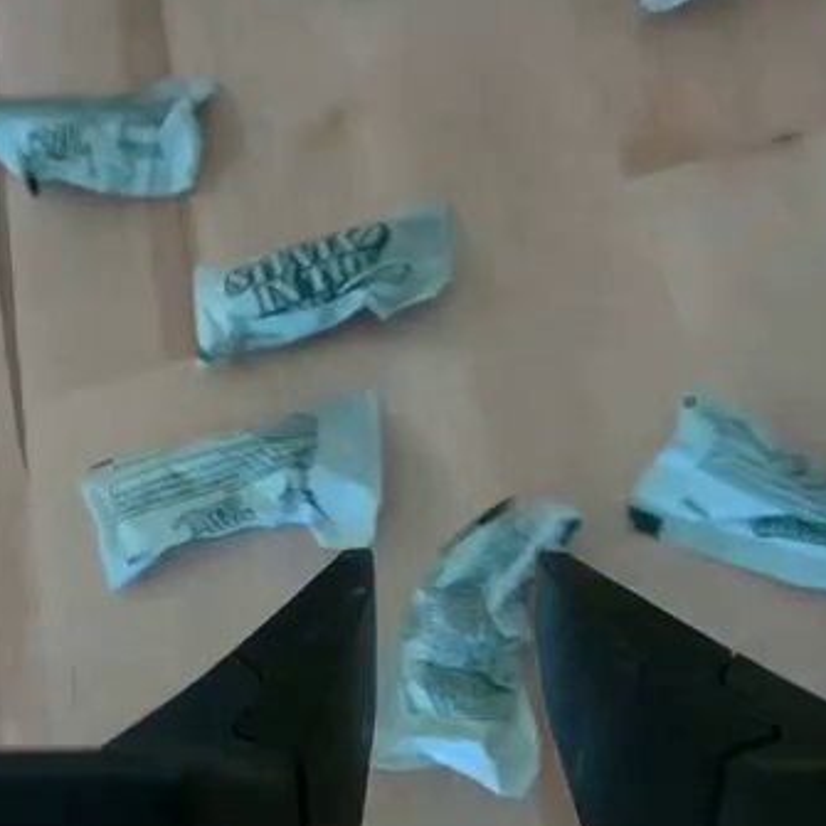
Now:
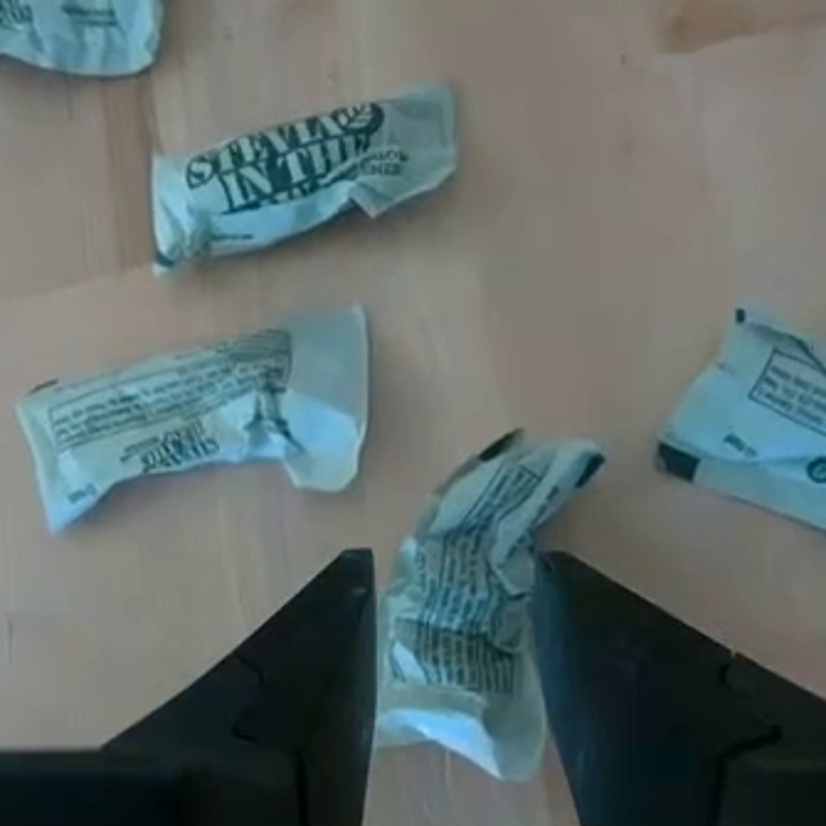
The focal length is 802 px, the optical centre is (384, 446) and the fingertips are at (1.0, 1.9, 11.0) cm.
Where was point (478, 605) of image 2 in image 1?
[479, 647]
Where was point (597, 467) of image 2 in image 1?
[576, 528]
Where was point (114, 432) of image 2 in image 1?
[166, 504]
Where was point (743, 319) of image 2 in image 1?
[693, 404]
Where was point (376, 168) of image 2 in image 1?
[384, 279]
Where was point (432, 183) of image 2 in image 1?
[432, 292]
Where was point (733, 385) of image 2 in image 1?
[688, 459]
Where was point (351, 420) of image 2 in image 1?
[368, 491]
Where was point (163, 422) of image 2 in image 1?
[208, 495]
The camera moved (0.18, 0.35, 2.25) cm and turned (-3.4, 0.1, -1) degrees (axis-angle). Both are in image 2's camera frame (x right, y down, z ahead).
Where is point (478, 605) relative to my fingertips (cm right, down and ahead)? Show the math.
In image 1: (479, 647)
Lens distortion: small
With the camera's turn undone = (479, 647) rotated by (3.4, -0.1, 1) degrees = (473, 599)
Disparity in y = 599 − 605 = -6 px, too small to triangulate
Depth ≈ 11.3 cm
Right of the camera = (x − centre x) × depth ÷ focal length = (478 − 384) × 11.3 ÷ 802 = 1.3 cm
Down from the camera = (y − centre y) × depth ÷ focal length = (605 − 446) × 11.3 ÷ 802 = 2.2 cm
Offset = (right, down, depth) − fingertips = (1.3, 2.2, 11.3) − (1.0, 1.9, 11.0) = (0.3, 0.3, 0.3) cm
Would the fingertips close on that exact spot? yes
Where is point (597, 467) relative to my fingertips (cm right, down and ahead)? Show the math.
In image 1: (576, 528)
Lens distortion: small
With the camera's turn undone = (576, 528) rotated by (3.4, -0.1, 1) degrees = (573, 483)
Disparity in x = 573 − 597 = -24 px
Pixels from centre = 573 − 384 = 189 px
Depth = (focal length × move right − pixels from centre × move ahead) ÷ disparity = (802 × 0.18 − 189 × 2.25) ÷ (-24) = (144.36 − 425.25) ÷ (-24) = -280.89 ÷ (-24) = 11.7 cm
Right of the camera = (x − centre x) × depth ÷ focal length = (597 − 384) × 11.7 ÷ 802 = 3.1 cm
Down from the camera = (y − centre y) × depth ÷ focal length = (467 − 446) × 11.7 ÷ 802 = 0.3 cm
Offset = (right, down, depth) − fingertips = (3.1, 0.3, 11.7) − (1.0, 1.9, 11.0) = (2.1, -1.6, 0.7) cm
Would the fingertips close on that exact spot? maybe
